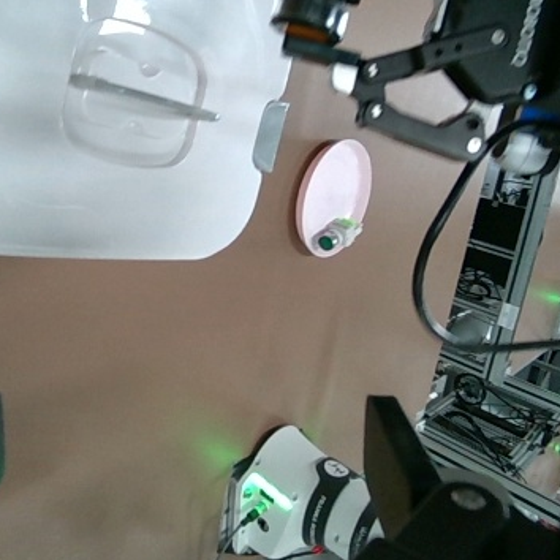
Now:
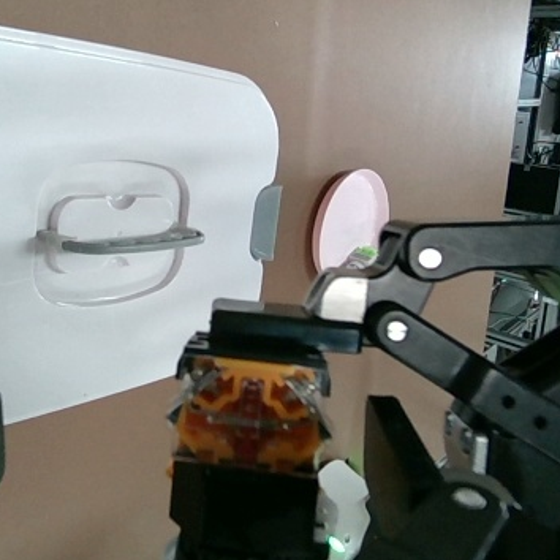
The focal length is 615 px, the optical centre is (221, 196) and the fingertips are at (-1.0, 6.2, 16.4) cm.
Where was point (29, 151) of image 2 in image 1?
out of view
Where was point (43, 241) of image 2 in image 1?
[75, 80]
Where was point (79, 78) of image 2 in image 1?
out of view
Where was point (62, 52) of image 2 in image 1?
out of view
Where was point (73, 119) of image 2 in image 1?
out of view
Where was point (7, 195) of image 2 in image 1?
[50, 24]
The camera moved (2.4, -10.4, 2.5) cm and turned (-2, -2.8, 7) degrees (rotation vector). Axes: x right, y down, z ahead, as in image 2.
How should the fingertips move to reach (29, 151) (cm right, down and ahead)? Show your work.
Match in image 1: out of view, so can't triangulate
Estimated depth: about 35.4 cm
Right of the camera = (x - centre x) * depth / focal length = (29 - 221) * 35.4 / 615 = -11.1 cm
Down from the camera = (y - centre y) * depth / focal length = (151 - 196) * 35.4 / 615 = -2.6 cm
From the fingertips = (right, down, depth) - fingertips = (-11.1, -2.6, 35.4) - (-1.0, 6.2, 16.4) = (-10.1, -8.8, 19.0) cm
Between the fingers? no
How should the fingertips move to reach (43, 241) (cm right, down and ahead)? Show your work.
Match in image 1: (75, 80)
Lens distortion: small
Without the rotation = (75, 80) rotated by (2, 2.8, -7) degrees = (91, 76)
Parallax in y = 76 - 241 = -165 px
Pixels from centre = 76 - 196 = -120 px
Depth = (focal length * move down - pixels from centre * move ahead) / parallax = (615 * (-10.4) - (-120) * 2.5) / (-165) = (-6396 - (-300)) / (-165) = -6096 / (-165) = 36.9 cm
Right of the camera = (x - centre x) * depth / focal length = (43 - 221) * 36.9 / 615 = -10.7 cm
Down from the camera = (y - centre y) * depth / focal length = (241 - 196) * 36.9 / 615 = 2.7 cm
From the fingertips = (right, down, depth) - fingertips = (-10.7, 2.7, 36.9) - (-1.0, 6.2, 16.4) = (-9.7, -3.5, 20.5) cm
Between the fingers? no
